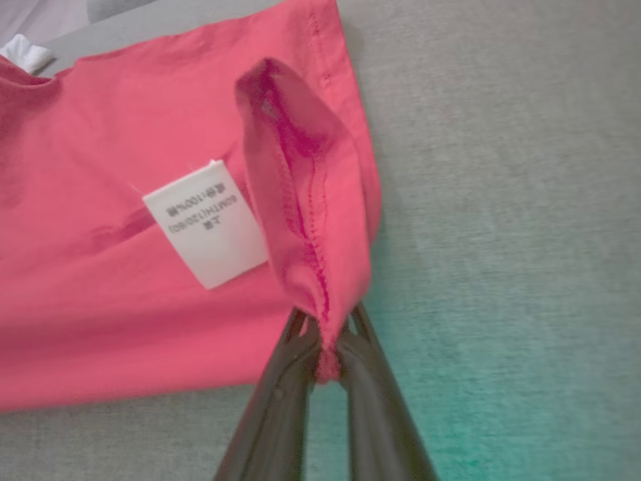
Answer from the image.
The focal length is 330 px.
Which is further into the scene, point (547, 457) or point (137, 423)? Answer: point (137, 423)
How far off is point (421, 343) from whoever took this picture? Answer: 112 millimetres
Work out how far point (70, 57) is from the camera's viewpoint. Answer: 265 millimetres
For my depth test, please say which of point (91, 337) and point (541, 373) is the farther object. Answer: point (91, 337)
